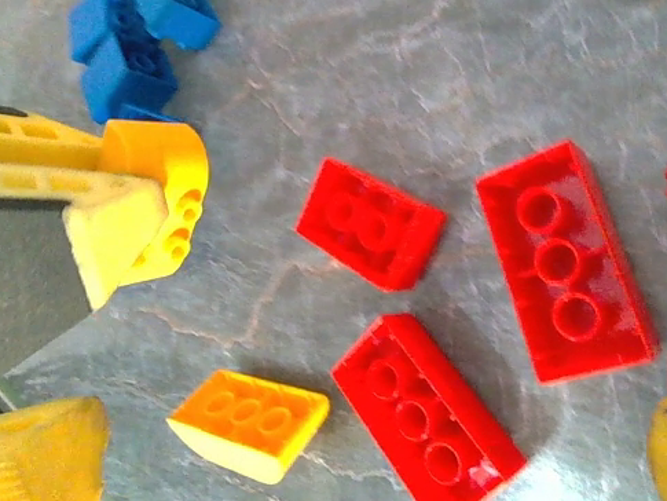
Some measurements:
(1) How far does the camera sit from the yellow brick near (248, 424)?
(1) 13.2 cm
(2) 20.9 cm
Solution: (2)
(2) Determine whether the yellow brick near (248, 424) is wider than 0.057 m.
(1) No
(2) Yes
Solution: (1)
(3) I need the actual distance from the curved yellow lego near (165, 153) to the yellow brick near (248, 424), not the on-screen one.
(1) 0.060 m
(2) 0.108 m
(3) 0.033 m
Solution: (2)
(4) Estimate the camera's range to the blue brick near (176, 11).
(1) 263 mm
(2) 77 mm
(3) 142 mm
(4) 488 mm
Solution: (1)
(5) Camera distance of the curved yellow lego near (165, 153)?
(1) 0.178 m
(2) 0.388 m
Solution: (1)
